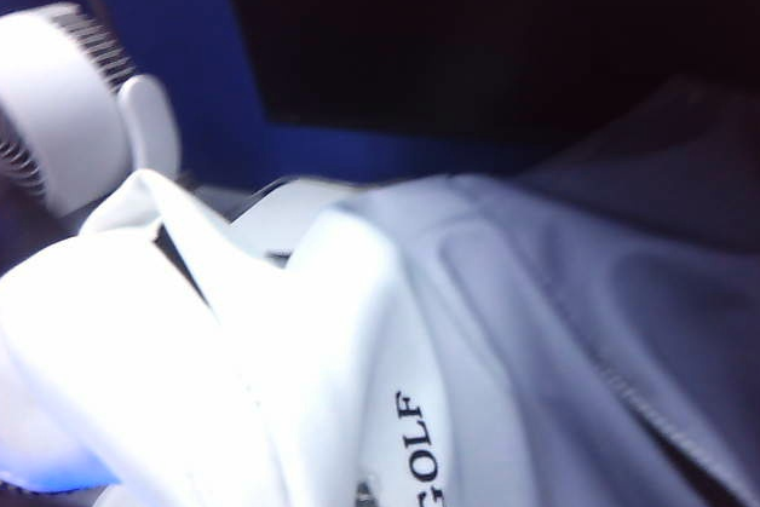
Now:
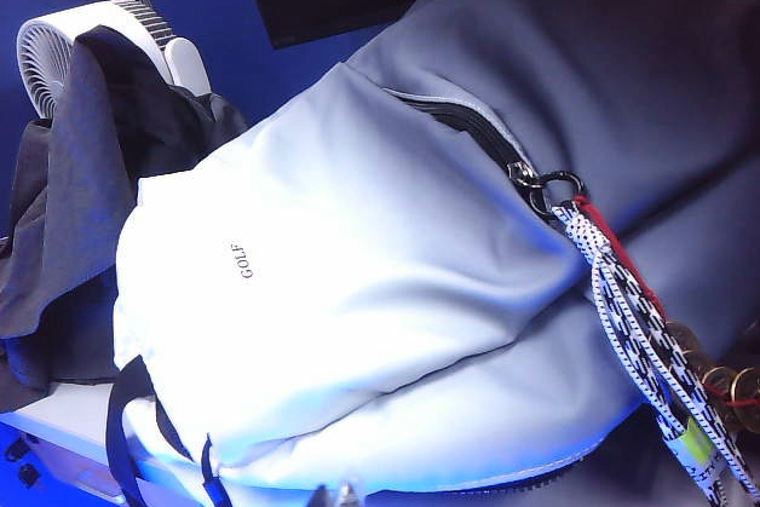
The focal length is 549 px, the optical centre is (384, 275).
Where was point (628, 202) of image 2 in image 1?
out of view
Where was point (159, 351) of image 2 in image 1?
out of view
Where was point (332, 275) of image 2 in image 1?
out of view
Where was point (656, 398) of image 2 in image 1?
out of view
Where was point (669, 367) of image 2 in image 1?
out of view
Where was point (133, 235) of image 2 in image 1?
out of view
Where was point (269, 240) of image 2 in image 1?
out of view
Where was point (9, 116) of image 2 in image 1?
out of view
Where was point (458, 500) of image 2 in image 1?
out of view
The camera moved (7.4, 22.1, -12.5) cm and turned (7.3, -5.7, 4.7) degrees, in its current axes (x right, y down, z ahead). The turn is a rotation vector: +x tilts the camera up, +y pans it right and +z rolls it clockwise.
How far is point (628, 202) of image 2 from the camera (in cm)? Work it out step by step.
Match in image 1: out of view, so can't triangulate
Estimated depth ~ 23.3 cm
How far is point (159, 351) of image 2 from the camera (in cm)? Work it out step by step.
Match in image 1: out of view, so can't triangulate
Estimated depth ~ 32.7 cm
